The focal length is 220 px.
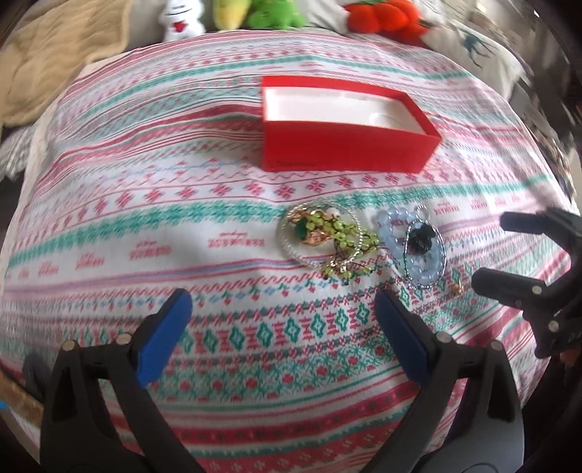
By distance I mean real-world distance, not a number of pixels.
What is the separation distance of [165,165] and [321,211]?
146mm

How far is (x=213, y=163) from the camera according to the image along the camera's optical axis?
191mm

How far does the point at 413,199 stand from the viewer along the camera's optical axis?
196mm

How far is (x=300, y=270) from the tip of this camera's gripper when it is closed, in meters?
0.030

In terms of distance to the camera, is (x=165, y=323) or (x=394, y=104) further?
(x=394, y=104)

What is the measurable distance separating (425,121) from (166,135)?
0.283 metres

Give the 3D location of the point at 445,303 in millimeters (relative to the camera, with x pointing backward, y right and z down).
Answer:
(-146, 141, 64)

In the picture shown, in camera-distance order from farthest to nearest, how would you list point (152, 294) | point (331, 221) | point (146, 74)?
point (146, 74)
point (331, 221)
point (152, 294)

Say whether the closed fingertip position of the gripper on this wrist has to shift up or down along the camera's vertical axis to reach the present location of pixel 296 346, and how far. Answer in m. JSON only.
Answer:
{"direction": "down", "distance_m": 0.038}

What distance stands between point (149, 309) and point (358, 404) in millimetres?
155

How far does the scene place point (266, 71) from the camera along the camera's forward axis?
29.6 cm

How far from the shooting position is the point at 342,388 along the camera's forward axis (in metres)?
0.111

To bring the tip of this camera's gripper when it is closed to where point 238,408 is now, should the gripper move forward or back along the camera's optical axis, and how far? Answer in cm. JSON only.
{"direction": "back", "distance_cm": 2.9}

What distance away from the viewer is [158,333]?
70 millimetres

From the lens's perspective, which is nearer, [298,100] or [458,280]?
[458,280]

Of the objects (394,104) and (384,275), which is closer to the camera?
(384,275)

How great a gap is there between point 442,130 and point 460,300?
261 millimetres

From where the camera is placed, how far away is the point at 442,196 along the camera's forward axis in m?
0.198

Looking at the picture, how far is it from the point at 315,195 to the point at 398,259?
0.089 metres

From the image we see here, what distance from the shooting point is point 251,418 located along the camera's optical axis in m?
0.098

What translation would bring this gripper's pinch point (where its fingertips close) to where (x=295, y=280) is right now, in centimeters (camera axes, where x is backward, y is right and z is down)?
(-2.1, 1.0, 0.0)

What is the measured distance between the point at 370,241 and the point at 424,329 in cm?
10.6

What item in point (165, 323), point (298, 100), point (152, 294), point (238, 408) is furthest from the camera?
point (298, 100)

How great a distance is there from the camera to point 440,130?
0.256 metres

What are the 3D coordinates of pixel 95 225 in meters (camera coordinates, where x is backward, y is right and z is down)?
(-0.145, -0.162, -0.003)

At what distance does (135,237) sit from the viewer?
14.9cm

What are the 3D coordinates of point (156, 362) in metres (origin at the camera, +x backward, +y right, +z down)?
(-0.063, -0.047, 0.050)
